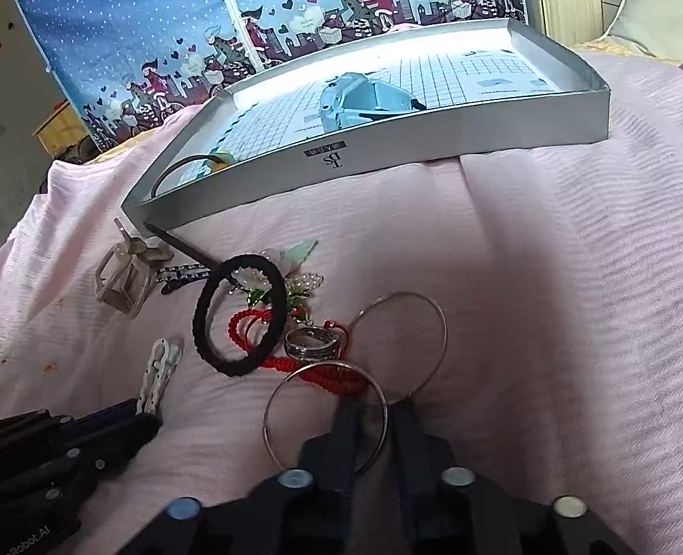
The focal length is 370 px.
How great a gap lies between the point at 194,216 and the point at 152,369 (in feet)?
0.42

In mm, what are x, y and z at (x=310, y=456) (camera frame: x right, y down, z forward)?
(-8, 42, 79)

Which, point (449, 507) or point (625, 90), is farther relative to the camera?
point (625, 90)

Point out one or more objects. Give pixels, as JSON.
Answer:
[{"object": "red cord", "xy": [332, 373]}, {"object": "thin metal hoop", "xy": [326, 411]}]

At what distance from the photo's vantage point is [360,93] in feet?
0.71

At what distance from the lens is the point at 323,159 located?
201 mm

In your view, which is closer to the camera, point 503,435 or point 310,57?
point 503,435

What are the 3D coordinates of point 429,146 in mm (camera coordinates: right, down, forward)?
(46, -72, 186)

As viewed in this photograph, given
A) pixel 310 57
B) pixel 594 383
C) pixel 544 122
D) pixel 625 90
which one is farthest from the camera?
pixel 310 57

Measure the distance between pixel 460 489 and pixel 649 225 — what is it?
0.13 m

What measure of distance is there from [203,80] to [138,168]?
2.506 ft

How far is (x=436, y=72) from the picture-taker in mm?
282

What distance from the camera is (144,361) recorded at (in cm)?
16.6

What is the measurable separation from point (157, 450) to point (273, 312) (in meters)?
0.07

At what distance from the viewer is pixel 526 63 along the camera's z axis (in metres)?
0.26

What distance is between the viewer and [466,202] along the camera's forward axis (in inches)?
6.37

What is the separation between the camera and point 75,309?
226 millimetres

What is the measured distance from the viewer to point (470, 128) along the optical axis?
173 mm
